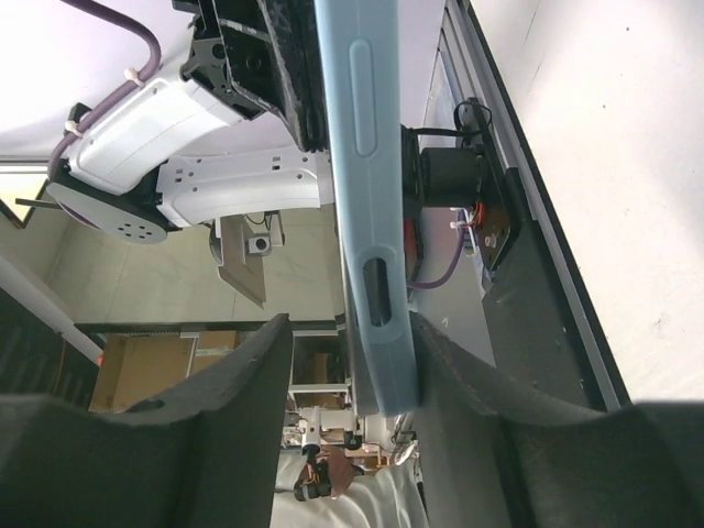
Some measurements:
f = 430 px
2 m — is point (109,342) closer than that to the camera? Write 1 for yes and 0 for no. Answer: 0
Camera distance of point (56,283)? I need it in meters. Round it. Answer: around 2.95 m
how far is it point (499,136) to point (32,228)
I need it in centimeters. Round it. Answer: around 332 cm
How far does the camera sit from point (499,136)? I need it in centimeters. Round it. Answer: around 42 cm
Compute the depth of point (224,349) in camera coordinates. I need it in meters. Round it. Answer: around 2.80 m
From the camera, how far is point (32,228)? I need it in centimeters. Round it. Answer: around 283 cm
